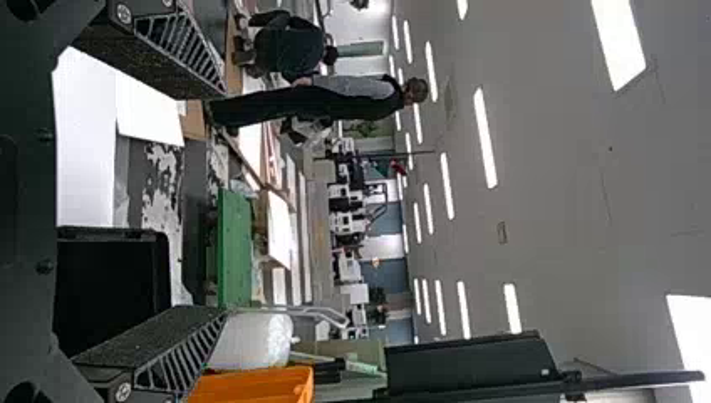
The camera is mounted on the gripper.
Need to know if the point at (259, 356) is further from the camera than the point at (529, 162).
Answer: no
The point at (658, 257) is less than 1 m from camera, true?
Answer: no
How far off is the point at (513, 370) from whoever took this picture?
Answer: 1.54 m
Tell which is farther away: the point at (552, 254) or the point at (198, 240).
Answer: the point at (552, 254)
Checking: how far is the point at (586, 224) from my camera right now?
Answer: 2.62 m
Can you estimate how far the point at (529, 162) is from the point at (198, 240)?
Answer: 2.93 m
